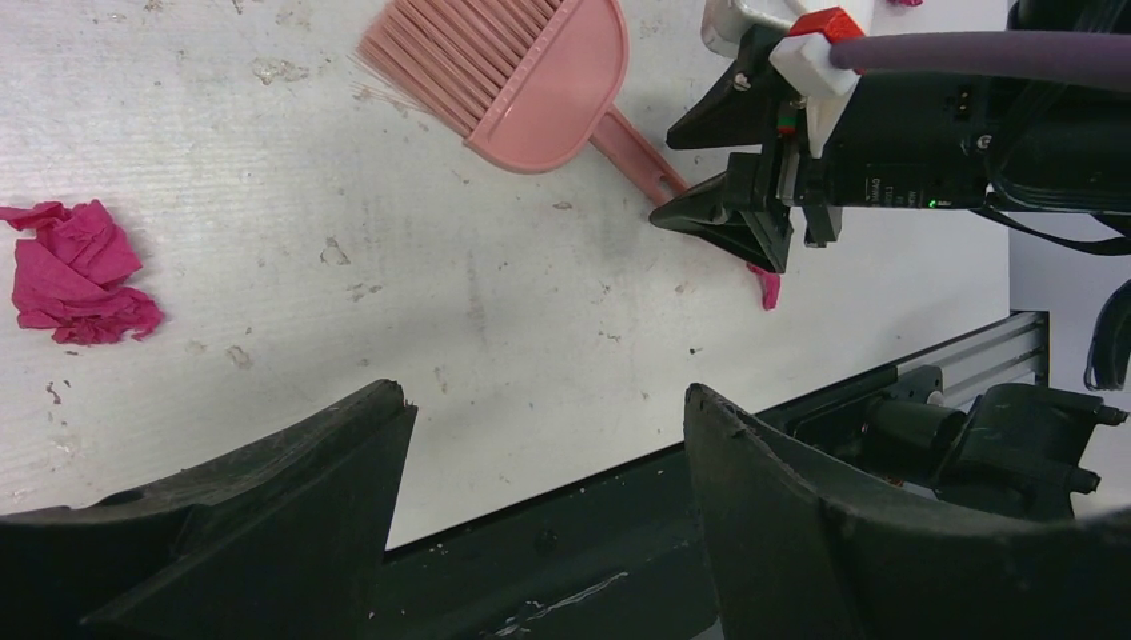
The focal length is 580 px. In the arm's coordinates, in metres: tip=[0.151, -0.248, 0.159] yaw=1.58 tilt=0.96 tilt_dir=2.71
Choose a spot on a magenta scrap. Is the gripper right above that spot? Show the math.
Magenta scrap: at (82, 255)
Spot straight below the gripper: (393, 348)
Offset right in the image ≈ -0.115 m
Offset up in the image ≈ 0.039 m
Image right, in the arm's axes = (cos(yaw), sin(yaw)) = (cos(1.58), sin(1.58)) = (-0.009, 1.000)
Image up, in the arm's axes = (-sin(yaw), cos(yaw)) = (-1.000, -0.009)
Move = offset right * image right + offset up * image up = -0.115 * (-0.009, 1.000) + 0.039 * (-1.000, -0.009) = (-0.038, -0.115) m
Target = tip + move = (0.151, -0.248) + (-0.038, -0.115) = (0.113, -0.363) m
Length of the move = sqrt((-0.038)^2 + (-0.115)^2) = 0.121 m
Lined up (within 0.02 m)? 0.121 >= 0.02, so no
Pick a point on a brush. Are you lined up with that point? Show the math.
Brush: at (520, 74)
Spot straight below the gripper: (393, 348)
Offset right in the image ≈ 0.063 m
Offset up in the image ≈ 0.140 m
Image right, in the arm's axes = (cos(yaw), sin(yaw)) = (cos(1.58), sin(1.58)) = (-0.009, 1.000)
Image up, in the arm's axes = (-sin(yaw), cos(yaw)) = (-1.000, -0.009)
Move = offset right * image right + offset up * image up = 0.063 * (-0.009, 1.000) + 0.140 * (-1.000, -0.009) = (-0.141, 0.062) m
Target = tip + move = (0.151, -0.248) + (-0.141, 0.062) = (0.010, -0.186) m
Length of the move = sqrt((-0.141)^2 + 0.062^2) = 0.154 m
Lined up (within 0.02 m)? 0.154 >= 0.02, so no
